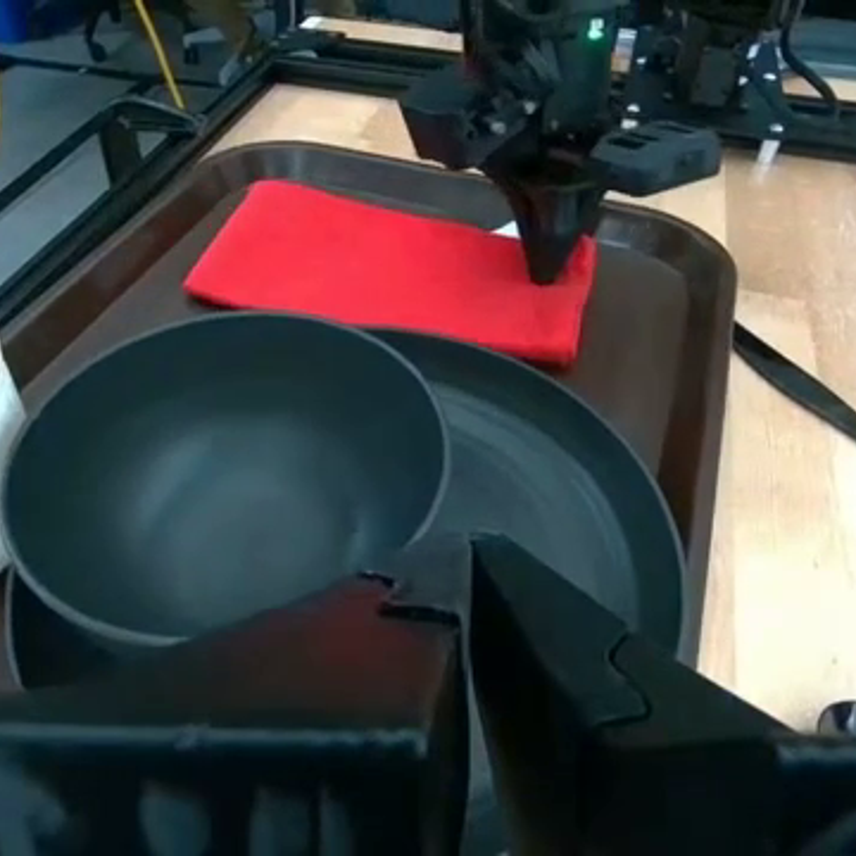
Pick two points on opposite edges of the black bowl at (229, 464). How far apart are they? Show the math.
Actual size ≈ 15.3 cm
Edges: (10, 545), (429, 388)
Size in the image = sqrt((429 - 10)^2 + (545 - 388)^2) = 447 px
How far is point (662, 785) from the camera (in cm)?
5.0
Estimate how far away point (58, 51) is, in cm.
264.0
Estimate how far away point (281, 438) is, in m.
0.339
